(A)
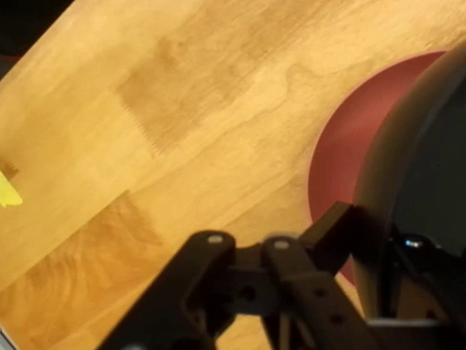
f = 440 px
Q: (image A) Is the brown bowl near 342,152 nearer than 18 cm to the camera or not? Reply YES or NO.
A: NO.
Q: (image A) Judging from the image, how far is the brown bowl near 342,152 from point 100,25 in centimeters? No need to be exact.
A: 23 cm.
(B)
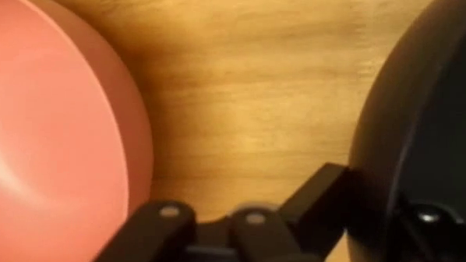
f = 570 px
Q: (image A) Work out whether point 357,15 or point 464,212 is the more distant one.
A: Point 357,15.
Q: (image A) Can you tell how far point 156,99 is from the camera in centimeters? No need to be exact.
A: 38 cm.
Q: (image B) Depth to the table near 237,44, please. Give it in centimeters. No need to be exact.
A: 28 cm.
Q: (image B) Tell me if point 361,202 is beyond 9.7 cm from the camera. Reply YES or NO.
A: YES.
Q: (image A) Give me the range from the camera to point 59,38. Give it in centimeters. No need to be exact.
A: 40 cm.
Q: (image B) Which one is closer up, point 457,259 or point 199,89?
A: Point 457,259.
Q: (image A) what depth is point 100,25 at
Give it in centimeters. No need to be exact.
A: 38 cm.
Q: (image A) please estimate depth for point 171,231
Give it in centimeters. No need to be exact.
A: 40 cm.
